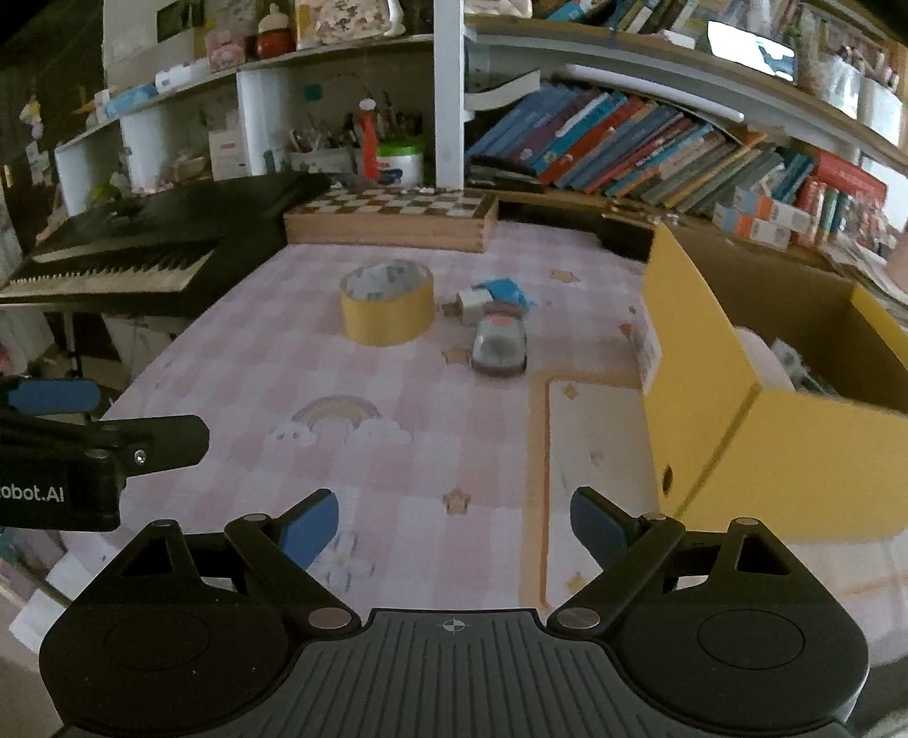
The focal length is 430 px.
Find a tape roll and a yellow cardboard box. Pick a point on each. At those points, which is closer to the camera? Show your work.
Tape roll: at (395, 308), depth ≈ 33.9 cm
Yellow cardboard box: at (818, 467), depth ≈ 15.5 cm
Depths: 15.5 < 33.9
Closer: yellow cardboard box
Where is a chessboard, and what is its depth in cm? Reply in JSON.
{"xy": [383, 216], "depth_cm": 50.0}
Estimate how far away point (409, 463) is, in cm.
26.0
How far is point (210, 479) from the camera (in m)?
0.243
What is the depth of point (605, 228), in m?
0.516
